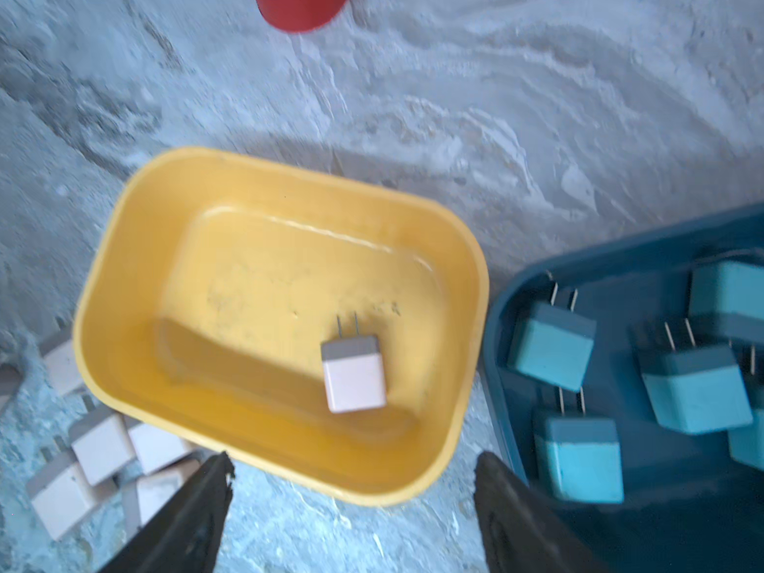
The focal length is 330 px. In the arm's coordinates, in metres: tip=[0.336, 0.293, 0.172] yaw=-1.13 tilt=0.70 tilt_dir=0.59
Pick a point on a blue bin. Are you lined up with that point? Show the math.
Blue bin: at (711, 520)
Going straight down, the gripper lands at: (387, 411)
Gap right in the image ≈ 0.203 m
Gap up in the image ≈ -0.057 m
Image right, in the arm's axes = (cos(yaw), sin(yaw)) = (cos(-1.13), sin(-1.13)) = (0.427, -0.904)
Image up, in the arm's axes = (-sin(yaw), cos(yaw)) = (0.904, 0.427)
Move = gap right * image right + gap up * image up = 0.203 * (0.427, -0.904) + (-0.057) * (0.904, 0.427) = (0.035, -0.208) m
Target = tip + move = (0.336, 0.293) + (0.035, -0.208) = (0.371, 0.085) m
Distance to move = sqrt(0.035^2 + (-0.208)^2) = 0.211 m
Lined up (within 0.02 m)? 0.211 >= 0.02, so no
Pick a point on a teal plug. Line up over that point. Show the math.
Teal plug: at (554, 336)
Going straight down, the gripper lands at: (387, 411)
Gap right in the image ≈ 0.110 m
Gap up in the image ≈ 0.049 m
Image right, in the arm's axes = (cos(yaw), sin(yaw)) = (cos(-1.13), sin(-1.13)) = (0.427, -0.904)
Image up, in the arm's axes = (-sin(yaw), cos(yaw)) = (0.904, 0.427)
Move = gap right * image right + gap up * image up = 0.110 * (0.427, -0.904) + 0.049 * (0.904, 0.427) = (0.091, -0.079) m
Target = tip + move = (0.336, 0.293) + (0.091, -0.079) = (0.427, 0.214) m
Distance to move = sqrt(0.091^2 + (-0.079)^2) = 0.121 m
Lined up to begin with (within 0.02 m)? 0.121 >= 0.02, so no
